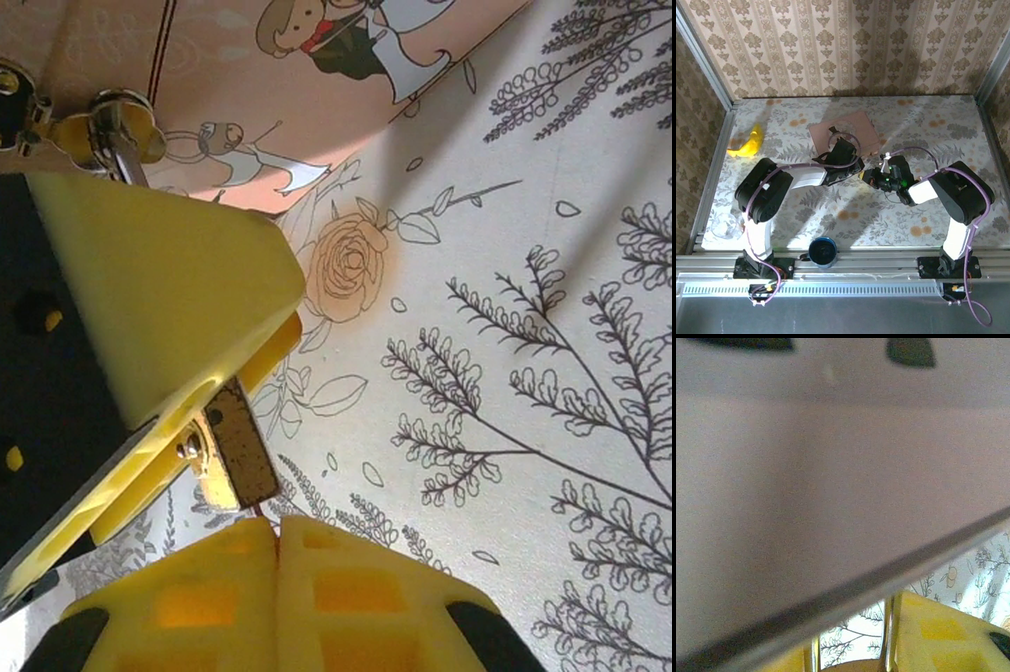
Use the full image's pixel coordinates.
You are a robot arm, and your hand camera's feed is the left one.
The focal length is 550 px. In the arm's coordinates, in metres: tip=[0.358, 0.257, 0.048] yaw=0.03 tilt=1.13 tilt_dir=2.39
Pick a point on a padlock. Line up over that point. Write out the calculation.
Padlock: at (238, 451)
Where the gripper would land: (275, 543)
Error right in the image ≈ 0.007 m (as if seen from straight overhead; perspective puts the point's pixel left of the landing spot)
Error up in the image ≈ 0.015 m
Image right, in the arm's axes = (cos(yaw), sin(yaw)) = (cos(0.03), sin(0.03)) = (1.000, 0.030)
Image up, in the arm's axes = (-sin(yaw), cos(yaw)) = (-0.030, 1.000)
Move = error right × image right + error up × image up = 0.007 × (1.000, 0.030) + 0.015 × (-0.030, 1.000) = (0.007, 0.015) m
Goal = tip + move = (0.358, 0.257) + (0.007, 0.015) = (0.365, 0.272) m
Distance to move = √(0.007² + 0.015²) = 0.017 m
Lined up already (within 0.02 m)? 0.017 < 0.02, so yes
